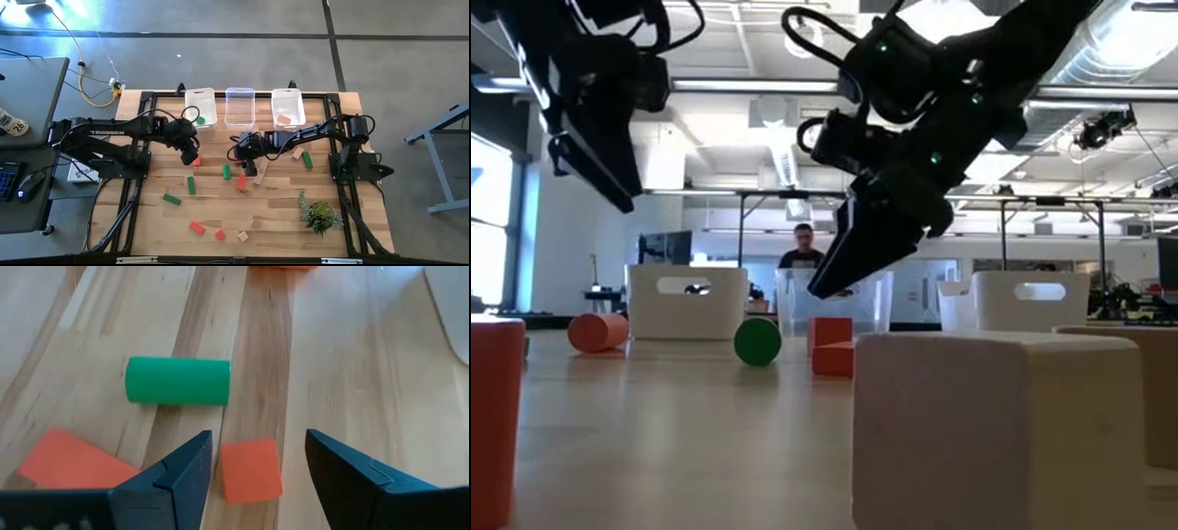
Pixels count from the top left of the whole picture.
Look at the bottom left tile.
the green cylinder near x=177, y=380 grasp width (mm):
29
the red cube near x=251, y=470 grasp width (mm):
32
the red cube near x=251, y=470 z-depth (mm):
129
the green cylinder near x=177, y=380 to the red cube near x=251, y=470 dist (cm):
6.8
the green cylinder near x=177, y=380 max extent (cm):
6.2
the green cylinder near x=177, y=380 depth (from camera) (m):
0.143
